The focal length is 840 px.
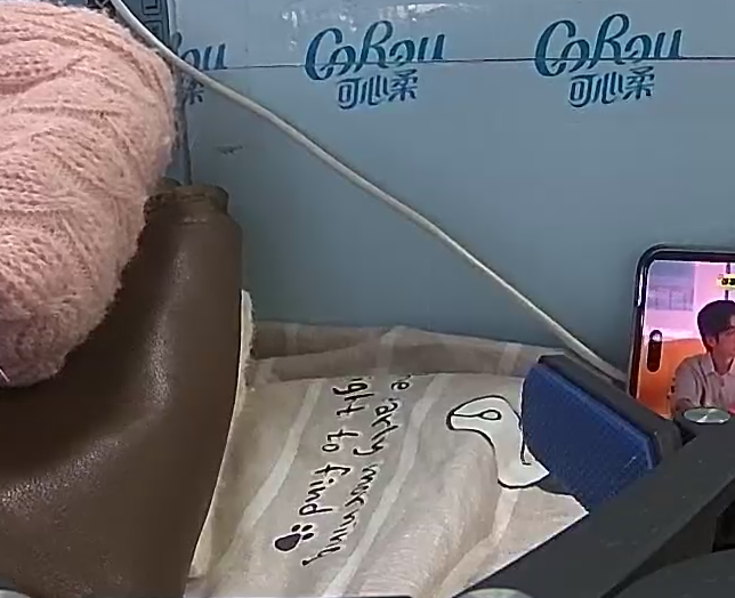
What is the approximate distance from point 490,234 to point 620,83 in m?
0.072

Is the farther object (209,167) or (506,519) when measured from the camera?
(209,167)

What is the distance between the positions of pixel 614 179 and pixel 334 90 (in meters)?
0.108

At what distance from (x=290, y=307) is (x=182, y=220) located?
0.233 ft

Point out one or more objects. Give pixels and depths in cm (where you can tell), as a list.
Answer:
- white cable (331, 163)
- printed bedsheet (386, 497): 25.0 cm
- folded brown leather garment (89, 450): 20.5 cm

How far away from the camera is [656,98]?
0.908 feet

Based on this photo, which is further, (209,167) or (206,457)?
(209,167)

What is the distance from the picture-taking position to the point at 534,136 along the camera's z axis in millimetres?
294

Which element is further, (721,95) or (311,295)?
(311,295)

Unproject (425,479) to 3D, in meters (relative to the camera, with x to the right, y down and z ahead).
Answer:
(0.018, 0.054, 0.251)

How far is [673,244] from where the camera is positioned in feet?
0.951

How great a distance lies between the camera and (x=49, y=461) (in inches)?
7.78

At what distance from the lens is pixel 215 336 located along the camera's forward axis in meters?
0.255

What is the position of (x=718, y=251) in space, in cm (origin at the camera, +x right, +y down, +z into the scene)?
(12.4, -1.3, 28.3)

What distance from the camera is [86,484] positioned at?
0.645 ft

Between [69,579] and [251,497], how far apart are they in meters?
0.095

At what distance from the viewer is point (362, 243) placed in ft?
1.068

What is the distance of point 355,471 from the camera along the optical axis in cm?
26.8
